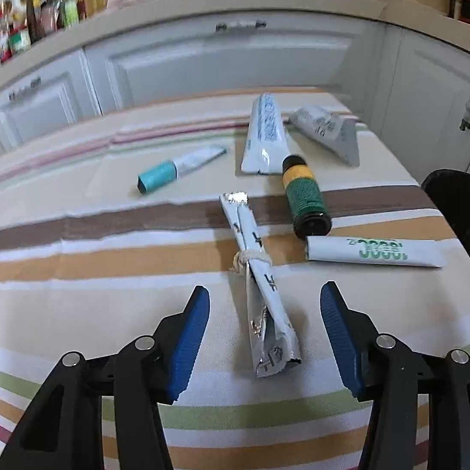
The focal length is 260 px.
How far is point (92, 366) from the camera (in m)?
0.065
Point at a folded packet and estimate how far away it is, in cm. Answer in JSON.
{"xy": [325, 127], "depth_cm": 22.0}
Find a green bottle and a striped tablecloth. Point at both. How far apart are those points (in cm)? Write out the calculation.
Green bottle: at (303, 200), depth ≈ 15.7 cm
Striped tablecloth: at (44, 281), depth ≈ 13.8 cm
Gap in the image plane ≈ 19.0 cm
Depth gap = 15.7 − 13.8 = 1.9 cm
Straight-line distance = √(gap in the image plane² + depth gap²) = √(19.0² + 1.9²) = 19.1 cm
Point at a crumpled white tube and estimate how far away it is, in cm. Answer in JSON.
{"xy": [260, 276], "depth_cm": 13.0}
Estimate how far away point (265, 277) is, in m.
0.131
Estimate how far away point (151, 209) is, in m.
0.185
